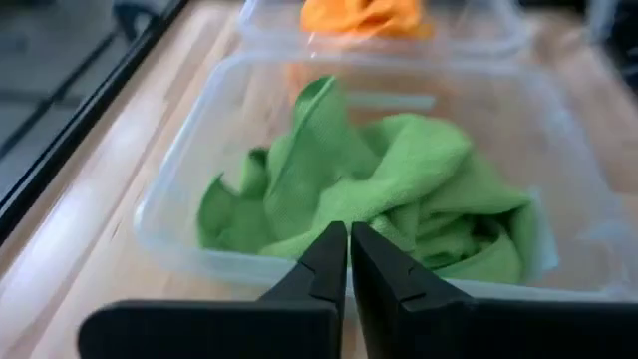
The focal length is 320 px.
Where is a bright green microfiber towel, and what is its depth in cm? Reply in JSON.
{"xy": [393, 174], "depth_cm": 19.5}
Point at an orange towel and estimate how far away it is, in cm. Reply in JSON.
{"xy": [364, 18], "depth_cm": 28.3}
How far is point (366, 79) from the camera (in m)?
0.256
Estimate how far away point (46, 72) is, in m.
1.978
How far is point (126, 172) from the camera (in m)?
0.376
